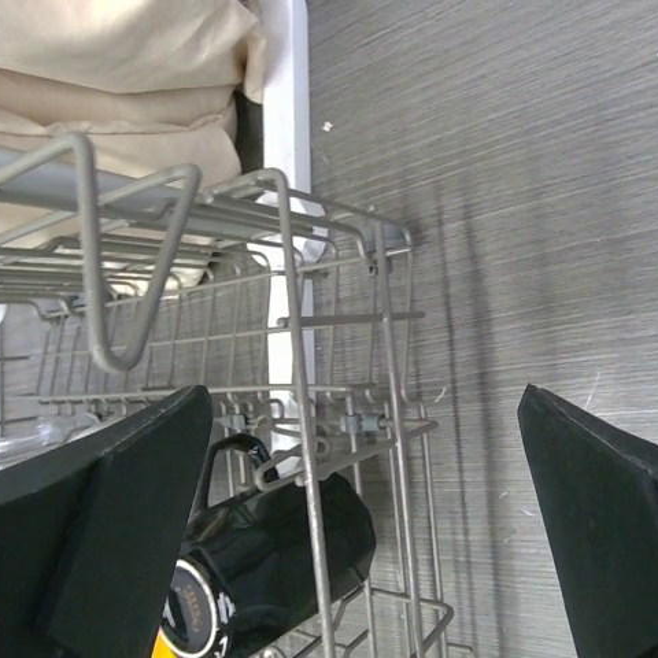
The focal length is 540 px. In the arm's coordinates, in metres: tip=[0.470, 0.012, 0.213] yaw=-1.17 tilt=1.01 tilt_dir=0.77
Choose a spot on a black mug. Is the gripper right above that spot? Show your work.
Black mug: at (243, 583)
Spot straight below the gripper: (533, 374)
Offset right in the picture: about -0.098 m
Offset up in the picture: about -0.093 m
Picture right, in the arm's axes = (cos(yaw), sin(yaw)) = (cos(-1.17), sin(-1.17)) = (0.390, -0.921)
Picture up, in the arm's axes = (-sin(yaw), cos(yaw)) = (0.921, 0.390)
Move = offset right * picture right + offset up * picture up = -0.098 * (0.390, -0.921) + (-0.093) * (0.921, 0.390) = (-0.124, 0.054) m
New position = tip + move = (0.470, 0.012) + (-0.124, 0.054) = (0.346, 0.066) m
Length of the move = sqrt((-0.124)^2 + 0.054^2) = 0.135 m
Lined up (within 0.02 m)? 0.135 >= 0.02, so no
